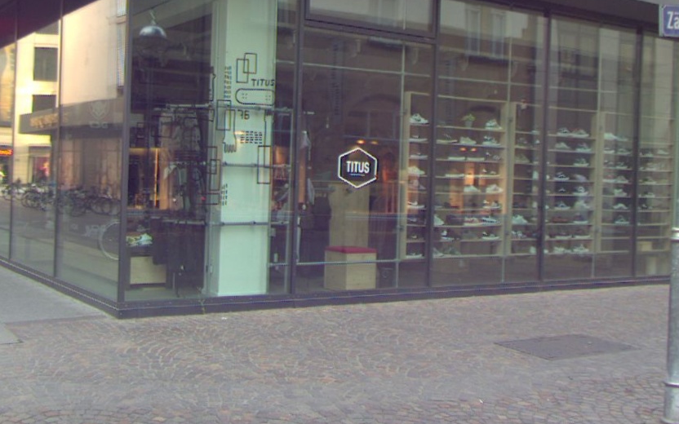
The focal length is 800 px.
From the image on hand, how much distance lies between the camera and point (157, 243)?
30.2 feet

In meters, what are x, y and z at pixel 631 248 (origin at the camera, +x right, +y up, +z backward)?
(4.24, -0.51, -12.83)

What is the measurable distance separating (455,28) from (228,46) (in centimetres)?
348

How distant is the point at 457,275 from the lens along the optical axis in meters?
11.2

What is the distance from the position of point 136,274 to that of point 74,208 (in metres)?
20.5

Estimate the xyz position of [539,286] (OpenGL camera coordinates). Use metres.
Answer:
(2.62, -0.96, -11.44)

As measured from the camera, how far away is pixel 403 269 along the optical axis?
10.2 metres

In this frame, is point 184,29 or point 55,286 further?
point 184,29

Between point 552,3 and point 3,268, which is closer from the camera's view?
point 3,268

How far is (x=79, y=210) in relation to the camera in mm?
28518

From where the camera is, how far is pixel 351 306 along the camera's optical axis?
29.2 ft

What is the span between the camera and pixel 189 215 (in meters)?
8.98

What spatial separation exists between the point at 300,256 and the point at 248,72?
2.87 meters

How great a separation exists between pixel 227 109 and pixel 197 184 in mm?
1181

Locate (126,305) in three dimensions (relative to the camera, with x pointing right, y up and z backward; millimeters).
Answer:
(-2125, -896, -7797)

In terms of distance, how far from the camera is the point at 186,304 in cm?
813

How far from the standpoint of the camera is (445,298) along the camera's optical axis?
32.8ft

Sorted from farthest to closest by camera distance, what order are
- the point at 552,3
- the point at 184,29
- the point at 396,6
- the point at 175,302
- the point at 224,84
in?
the point at 184,29
the point at 552,3
the point at 396,6
the point at 224,84
the point at 175,302

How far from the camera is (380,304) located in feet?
30.4

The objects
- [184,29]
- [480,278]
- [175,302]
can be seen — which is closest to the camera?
[175,302]

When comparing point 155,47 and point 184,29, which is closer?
point 155,47

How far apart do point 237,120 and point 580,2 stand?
552 centimetres

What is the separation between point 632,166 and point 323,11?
19.7 ft
